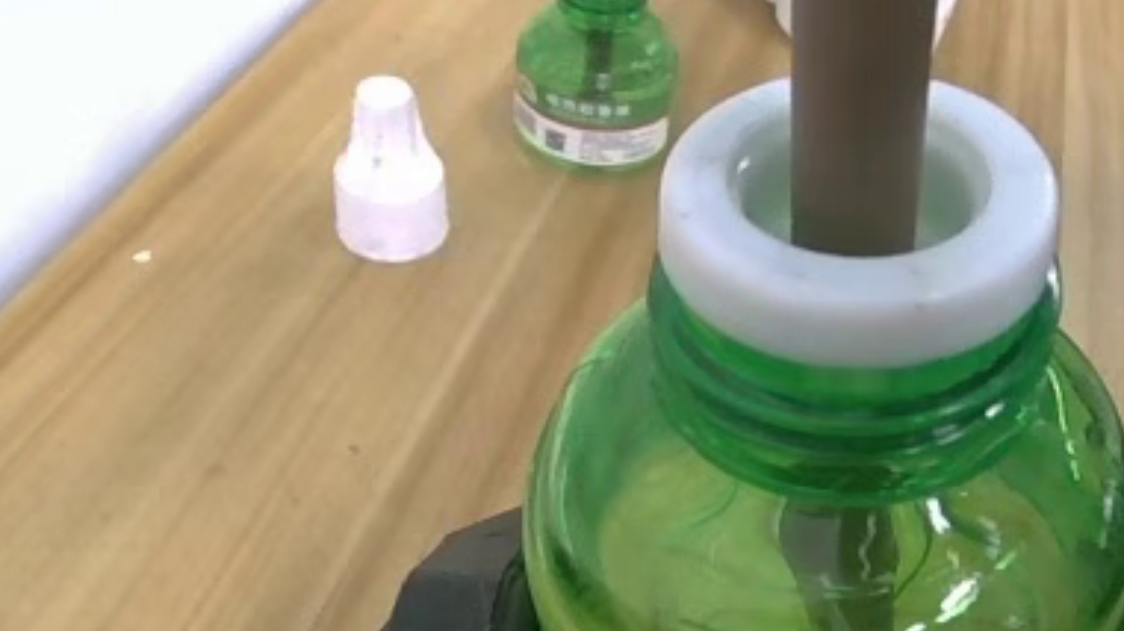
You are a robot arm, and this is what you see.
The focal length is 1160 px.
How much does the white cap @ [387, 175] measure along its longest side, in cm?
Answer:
4.0 cm
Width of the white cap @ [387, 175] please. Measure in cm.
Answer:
2.3 cm
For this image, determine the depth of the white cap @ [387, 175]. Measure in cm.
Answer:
25.3 cm
